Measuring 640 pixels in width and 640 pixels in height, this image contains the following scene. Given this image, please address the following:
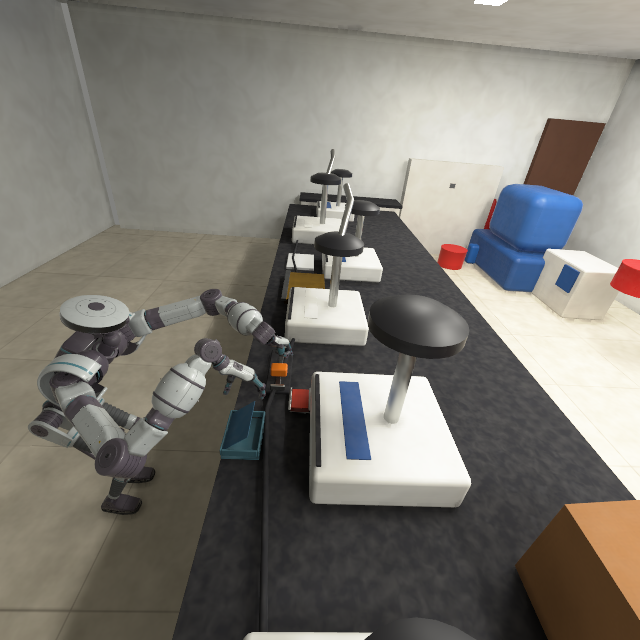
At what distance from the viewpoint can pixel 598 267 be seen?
431.9 cm

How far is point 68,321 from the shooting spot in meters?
1.307

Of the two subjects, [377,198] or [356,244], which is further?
[377,198]

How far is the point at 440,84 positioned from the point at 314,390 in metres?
5.770

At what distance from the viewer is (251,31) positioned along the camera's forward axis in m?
4.839

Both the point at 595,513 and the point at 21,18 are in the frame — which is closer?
the point at 595,513

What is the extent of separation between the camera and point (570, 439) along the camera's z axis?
5.325 feet

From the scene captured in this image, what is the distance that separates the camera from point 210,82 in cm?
514.8

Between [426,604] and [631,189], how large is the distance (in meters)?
6.608

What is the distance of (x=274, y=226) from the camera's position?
633.4cm

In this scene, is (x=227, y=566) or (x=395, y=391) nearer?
(x=227, y=566)

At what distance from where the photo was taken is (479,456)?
149.8 centimetres

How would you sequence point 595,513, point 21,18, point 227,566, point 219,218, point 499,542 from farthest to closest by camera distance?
point 219,218, point 21,18, point 499,542, point 227,566, point 595,513

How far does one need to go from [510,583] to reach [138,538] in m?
1.860

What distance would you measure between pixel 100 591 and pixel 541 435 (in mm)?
2321

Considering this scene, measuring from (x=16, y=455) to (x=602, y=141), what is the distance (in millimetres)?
8534

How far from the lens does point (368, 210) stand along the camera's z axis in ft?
9.141

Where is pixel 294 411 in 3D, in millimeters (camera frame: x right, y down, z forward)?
(-124, 445, 1615)

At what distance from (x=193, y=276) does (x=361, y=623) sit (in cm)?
452.9

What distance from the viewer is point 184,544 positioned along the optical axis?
6.114 feet

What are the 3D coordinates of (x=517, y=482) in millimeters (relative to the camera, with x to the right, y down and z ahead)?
(833, 685, 1401)

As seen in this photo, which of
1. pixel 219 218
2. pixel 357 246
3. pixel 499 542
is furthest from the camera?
pixel 219 218

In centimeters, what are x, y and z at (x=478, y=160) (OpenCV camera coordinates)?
(276.2, -277.9, 579.0)
